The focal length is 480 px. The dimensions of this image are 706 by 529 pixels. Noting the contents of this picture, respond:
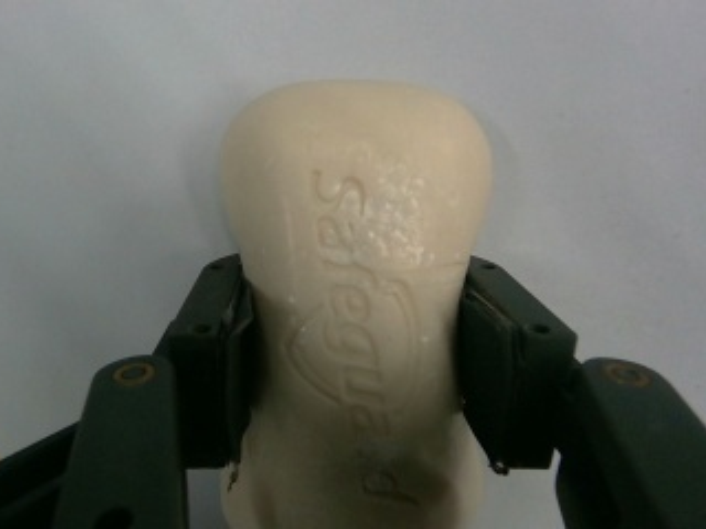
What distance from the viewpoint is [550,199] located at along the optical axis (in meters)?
0.117

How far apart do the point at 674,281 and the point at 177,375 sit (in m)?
0.115

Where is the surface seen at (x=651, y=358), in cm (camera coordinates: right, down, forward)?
(7.2, 2.3, 12.3)

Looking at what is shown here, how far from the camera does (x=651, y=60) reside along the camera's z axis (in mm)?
117

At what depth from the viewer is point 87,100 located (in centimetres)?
10.4

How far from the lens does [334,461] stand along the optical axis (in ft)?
0.265

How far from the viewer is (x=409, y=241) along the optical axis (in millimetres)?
79

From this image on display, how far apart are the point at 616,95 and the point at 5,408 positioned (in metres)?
0.162

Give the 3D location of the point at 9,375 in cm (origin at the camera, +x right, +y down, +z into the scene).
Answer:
(-8.2, 2.7, 10.7)

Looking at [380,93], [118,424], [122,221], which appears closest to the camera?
[118,424]

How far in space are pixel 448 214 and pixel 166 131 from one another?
68 millimetres

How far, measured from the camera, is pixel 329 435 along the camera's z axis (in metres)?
0.080

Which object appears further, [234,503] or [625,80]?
[625,80]

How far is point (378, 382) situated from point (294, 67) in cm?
7.3

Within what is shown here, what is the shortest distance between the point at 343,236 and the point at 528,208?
0.058m

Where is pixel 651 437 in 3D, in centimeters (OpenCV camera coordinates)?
(3.5, 2.0, 5.9)

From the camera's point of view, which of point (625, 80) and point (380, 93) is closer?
point (380, 93)

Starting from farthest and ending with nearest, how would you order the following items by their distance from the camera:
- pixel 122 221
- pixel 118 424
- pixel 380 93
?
pixel 122 221 > pixel 380 93 > pixel 118 424

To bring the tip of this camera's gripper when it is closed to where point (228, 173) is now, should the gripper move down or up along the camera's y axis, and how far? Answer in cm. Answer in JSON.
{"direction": "up", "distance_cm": 2.3}

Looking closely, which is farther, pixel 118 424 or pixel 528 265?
pixel 528 265

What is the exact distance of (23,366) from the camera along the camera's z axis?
107mm

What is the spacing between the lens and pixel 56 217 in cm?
10.5

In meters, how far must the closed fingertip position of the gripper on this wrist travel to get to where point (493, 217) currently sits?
0.039

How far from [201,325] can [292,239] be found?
0.065 feet

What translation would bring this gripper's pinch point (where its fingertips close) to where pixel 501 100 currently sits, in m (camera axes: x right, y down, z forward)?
(0.036, -0.044, 0.001)

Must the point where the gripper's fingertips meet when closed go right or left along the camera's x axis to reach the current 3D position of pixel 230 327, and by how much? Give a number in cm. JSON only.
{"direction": "left", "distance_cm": 1.8}

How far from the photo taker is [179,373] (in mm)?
70
